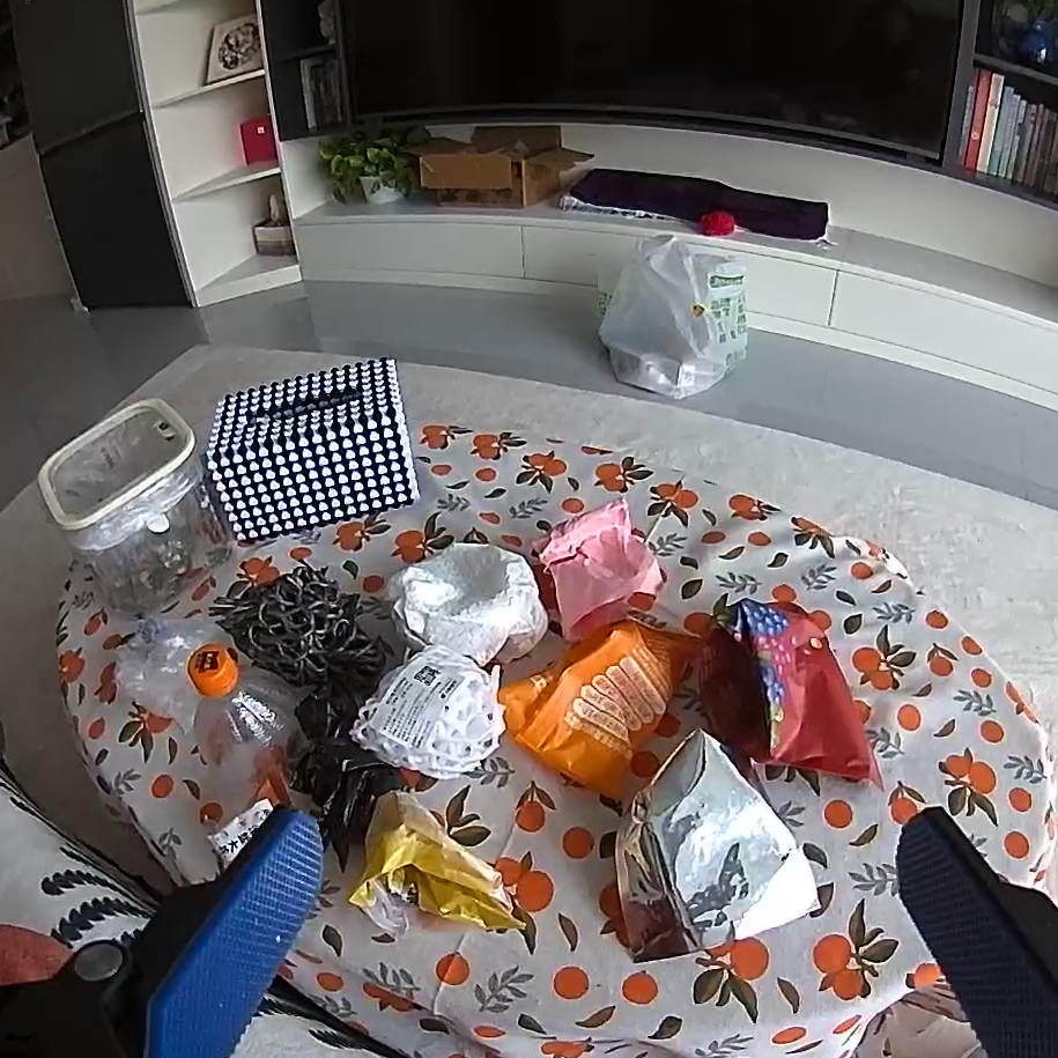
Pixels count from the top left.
* **the pink bag at (600,568) depth (from camera) (centimeters):** 55.1
* **camera-nearest of the orange snack bag at (600,701) and the silver foil bag at (710,857):** silver foil bag
* **the orange snack bag at (600,701) width across (centimeters):** 8.8
* **proximity winner the orange-print cloth vs the dotted tissue box:** orange-print cloth
* **depth order the filled plastic bag at (675,319) vs the red bag at (785,695) - farther:** filled plastic bag
